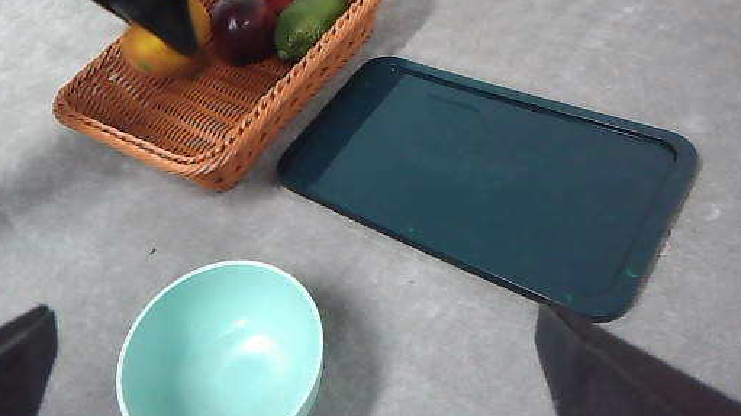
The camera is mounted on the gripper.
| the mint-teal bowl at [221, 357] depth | 41.6cm |
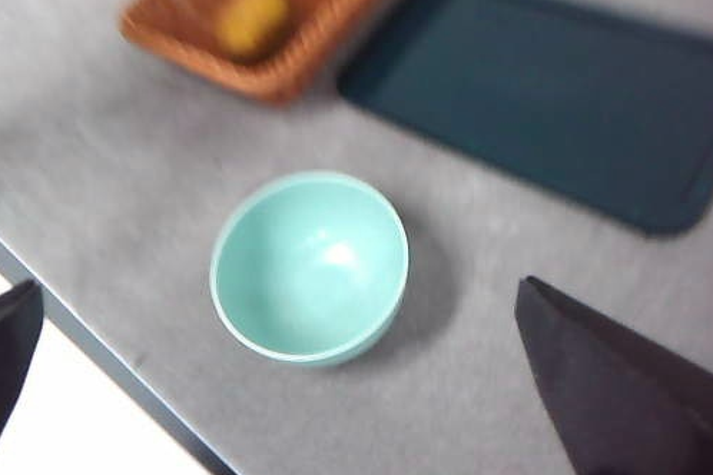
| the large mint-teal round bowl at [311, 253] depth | 43.5cm |
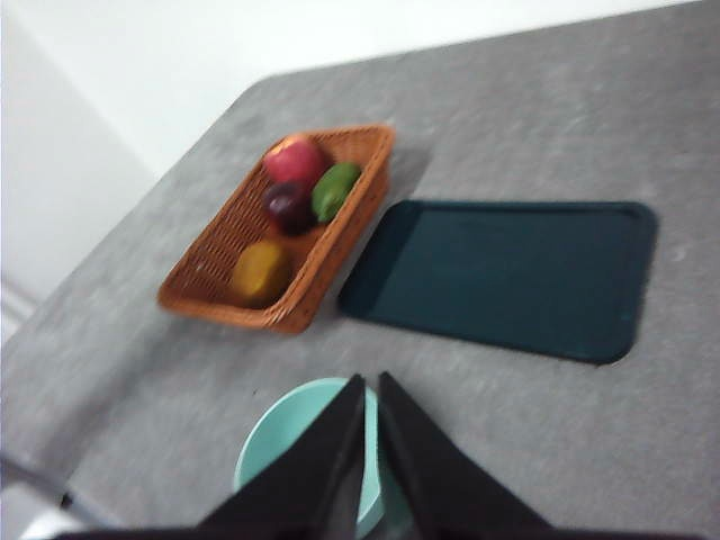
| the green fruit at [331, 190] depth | 55.2cm |
